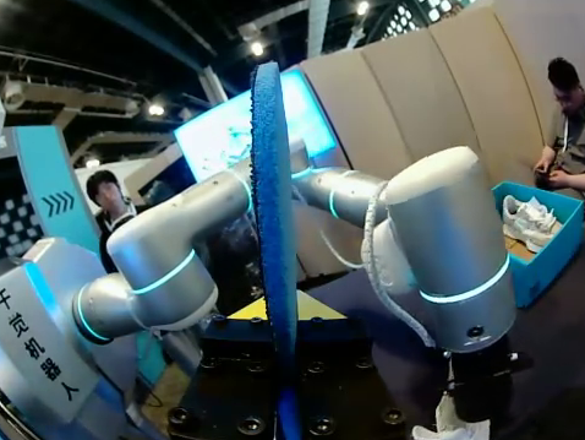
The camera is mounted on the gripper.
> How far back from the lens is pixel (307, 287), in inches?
That's 102.1in.
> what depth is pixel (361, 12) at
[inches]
It's about 179.2in away.
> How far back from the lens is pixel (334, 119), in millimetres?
It's about 1839mm away.
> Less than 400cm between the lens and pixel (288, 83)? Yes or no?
yes
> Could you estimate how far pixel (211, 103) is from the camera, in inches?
Somewhere near 211.9in.
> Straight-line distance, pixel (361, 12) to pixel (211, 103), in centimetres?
I get 432.6cm.
